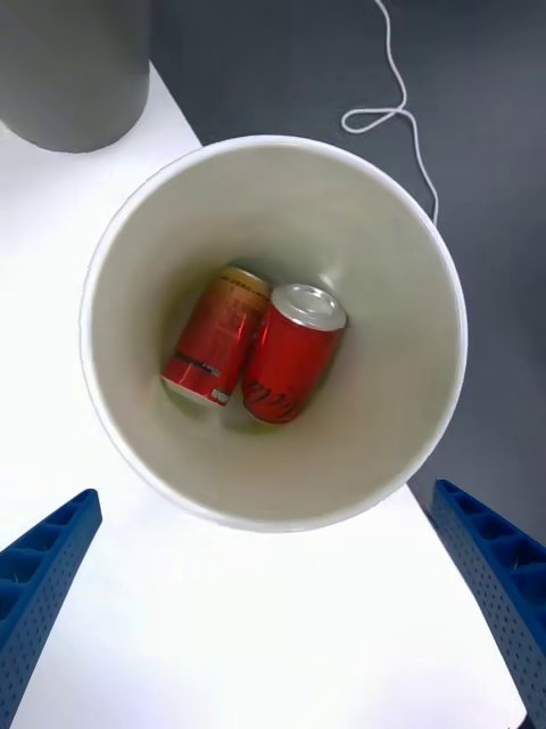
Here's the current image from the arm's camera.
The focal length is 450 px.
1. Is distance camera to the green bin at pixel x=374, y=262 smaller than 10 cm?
No
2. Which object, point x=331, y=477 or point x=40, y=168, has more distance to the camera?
point x=40, y=168
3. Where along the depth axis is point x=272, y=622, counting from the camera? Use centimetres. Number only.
46.5
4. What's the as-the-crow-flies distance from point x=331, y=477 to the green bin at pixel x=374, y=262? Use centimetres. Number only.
14.9
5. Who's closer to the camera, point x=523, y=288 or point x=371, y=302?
point x=371, y=302
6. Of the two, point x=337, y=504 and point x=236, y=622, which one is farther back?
point x=236, y=622
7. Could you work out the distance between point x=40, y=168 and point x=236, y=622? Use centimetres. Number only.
49.6
